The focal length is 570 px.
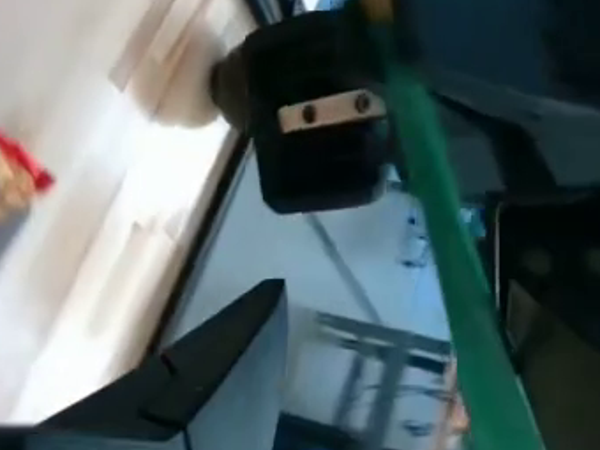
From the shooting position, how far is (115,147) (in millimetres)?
528

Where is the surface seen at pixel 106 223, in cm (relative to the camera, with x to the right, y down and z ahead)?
(-17.3, -0.2, 53.6)

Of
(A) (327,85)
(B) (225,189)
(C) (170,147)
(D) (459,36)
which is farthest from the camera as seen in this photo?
(B) (225,189)

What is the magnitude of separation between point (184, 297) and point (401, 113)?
22.99 inches

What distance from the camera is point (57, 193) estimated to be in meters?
0.481

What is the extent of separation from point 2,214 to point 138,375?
0.293 m

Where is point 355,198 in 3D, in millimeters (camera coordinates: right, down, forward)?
(18, -8, 177)

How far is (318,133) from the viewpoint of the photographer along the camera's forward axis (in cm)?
18.3

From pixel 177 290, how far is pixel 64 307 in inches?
6.03

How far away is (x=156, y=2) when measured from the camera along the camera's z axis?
1.773ft

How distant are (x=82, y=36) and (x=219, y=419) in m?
0.470

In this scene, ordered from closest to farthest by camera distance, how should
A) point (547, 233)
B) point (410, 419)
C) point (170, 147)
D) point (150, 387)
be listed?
point (150, 387)
point (547, 233)
point (170, 147)
point (410, 419)

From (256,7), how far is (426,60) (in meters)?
0.634

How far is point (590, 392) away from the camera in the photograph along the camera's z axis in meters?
0.074

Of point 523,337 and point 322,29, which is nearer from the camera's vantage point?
point 523,337

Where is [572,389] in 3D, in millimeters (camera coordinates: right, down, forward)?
(39, 23, 78)

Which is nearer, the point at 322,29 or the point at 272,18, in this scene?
the point at 322,29

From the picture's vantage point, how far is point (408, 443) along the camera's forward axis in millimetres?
2580

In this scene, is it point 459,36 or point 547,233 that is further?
point 547,233

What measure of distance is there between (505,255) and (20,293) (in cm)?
41.3

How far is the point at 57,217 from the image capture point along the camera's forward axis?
486mm

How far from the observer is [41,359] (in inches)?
19.62

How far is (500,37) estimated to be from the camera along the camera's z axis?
93mm
